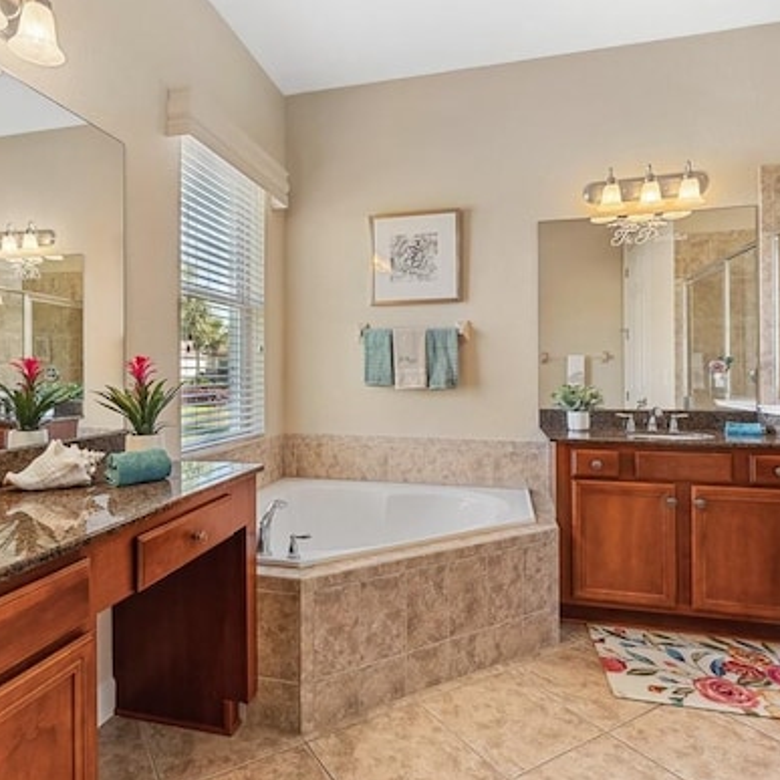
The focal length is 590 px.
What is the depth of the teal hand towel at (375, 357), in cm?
325.4
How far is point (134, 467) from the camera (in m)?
1.62
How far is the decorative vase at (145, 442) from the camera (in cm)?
181.2
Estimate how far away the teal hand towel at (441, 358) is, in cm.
317.0
